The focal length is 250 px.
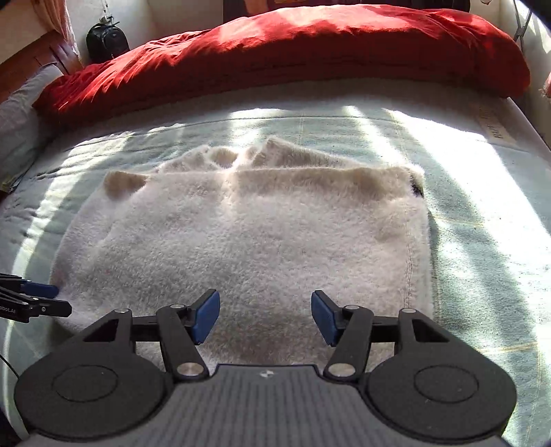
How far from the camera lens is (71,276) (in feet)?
0.90

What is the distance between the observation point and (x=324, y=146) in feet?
1.15

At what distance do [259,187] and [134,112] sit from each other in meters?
0.60

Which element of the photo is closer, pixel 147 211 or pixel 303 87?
pixel 147 211

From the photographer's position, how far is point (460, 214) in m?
0.25

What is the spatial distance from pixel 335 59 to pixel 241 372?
0.61m

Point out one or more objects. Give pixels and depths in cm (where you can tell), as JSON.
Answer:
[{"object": "dark bag", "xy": [107, 40]}, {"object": "red duvet", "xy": [293, 52], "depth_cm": 46.2}]

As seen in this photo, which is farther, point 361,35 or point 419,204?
point 361,35

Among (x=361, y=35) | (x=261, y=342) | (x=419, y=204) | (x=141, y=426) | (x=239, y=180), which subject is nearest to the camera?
(x=141, y=426)

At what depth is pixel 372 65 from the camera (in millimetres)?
449

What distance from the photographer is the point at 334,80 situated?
0.47 meters

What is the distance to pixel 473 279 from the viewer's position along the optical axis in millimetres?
201

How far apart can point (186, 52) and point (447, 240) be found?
27.62 inches

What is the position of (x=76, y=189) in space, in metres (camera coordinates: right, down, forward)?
(-0.428, -0.107, 0.457)

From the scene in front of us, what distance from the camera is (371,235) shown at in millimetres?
223

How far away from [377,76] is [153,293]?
60.0 centimetres

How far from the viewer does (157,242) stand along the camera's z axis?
0.26 meters

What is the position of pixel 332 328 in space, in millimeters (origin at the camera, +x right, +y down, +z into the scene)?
(25, 35, 91)
